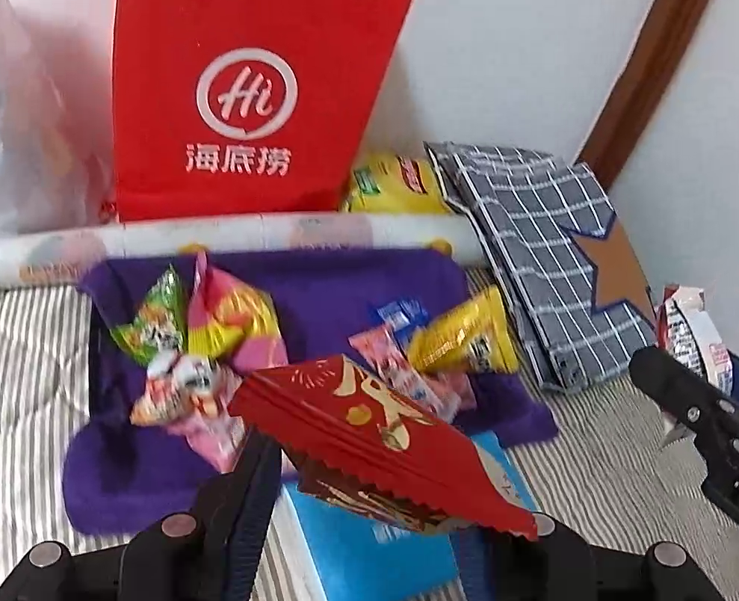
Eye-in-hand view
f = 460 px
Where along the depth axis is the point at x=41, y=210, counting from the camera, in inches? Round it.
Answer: The camera is separated from the point at x=41, y=210 by 13 inches.
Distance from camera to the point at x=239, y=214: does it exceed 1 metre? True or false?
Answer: false
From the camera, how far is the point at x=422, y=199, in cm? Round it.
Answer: In camera coordinates, the point at x=422, y=199 has a depth of 53 centimetres.
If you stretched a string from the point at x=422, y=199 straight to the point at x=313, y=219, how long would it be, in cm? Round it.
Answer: The real-world distance between the point at x=422, y=199 and the point at x=313, y=219 is approximately 16 centimetres.
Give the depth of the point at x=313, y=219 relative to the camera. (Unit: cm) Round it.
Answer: The distance from the camera to the point at x=313, y=219 is 42 centimetres.
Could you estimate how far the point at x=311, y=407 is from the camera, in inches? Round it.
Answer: In camera coordinates, the point at x=311, y=407 has a depth of 3 inches.
